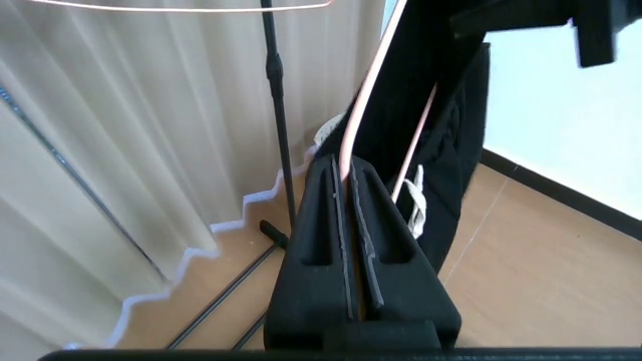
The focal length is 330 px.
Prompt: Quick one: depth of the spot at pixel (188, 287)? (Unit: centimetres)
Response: Its depth is about 120.5 cm.

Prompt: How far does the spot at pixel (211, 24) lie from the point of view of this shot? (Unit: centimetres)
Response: Roughly 81.8 cm from the viewpoint.

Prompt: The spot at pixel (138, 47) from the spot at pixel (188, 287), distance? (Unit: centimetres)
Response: My estimate is 85.4 cm.

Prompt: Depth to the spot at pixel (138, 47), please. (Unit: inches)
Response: Close to 28.2 in.

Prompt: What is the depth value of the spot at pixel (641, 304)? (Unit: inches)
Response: Estimated at 44.2 in.

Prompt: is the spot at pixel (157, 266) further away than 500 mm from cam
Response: yes

